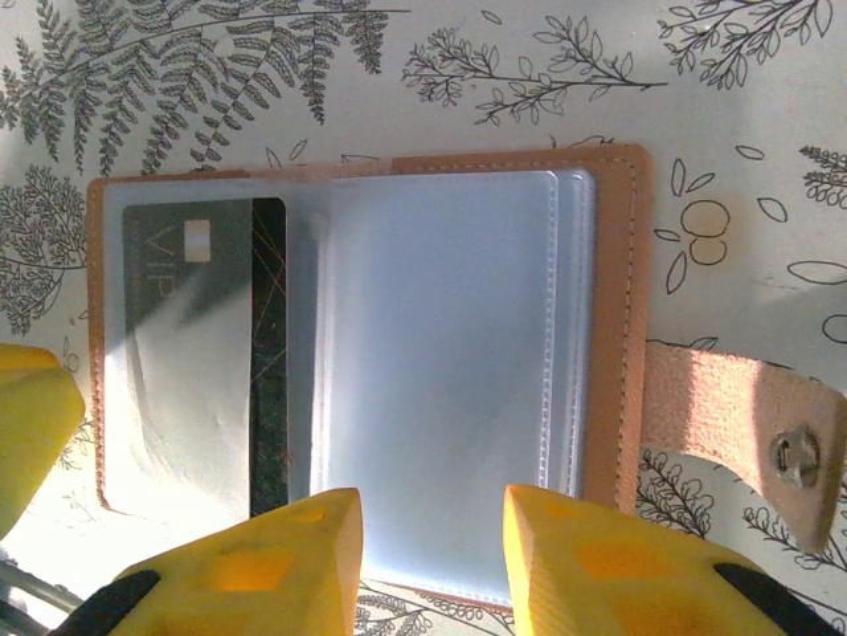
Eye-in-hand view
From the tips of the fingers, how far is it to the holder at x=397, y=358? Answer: Roughly 38 millimetres
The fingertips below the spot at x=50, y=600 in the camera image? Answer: No
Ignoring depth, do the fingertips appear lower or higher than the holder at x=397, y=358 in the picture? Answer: Lower
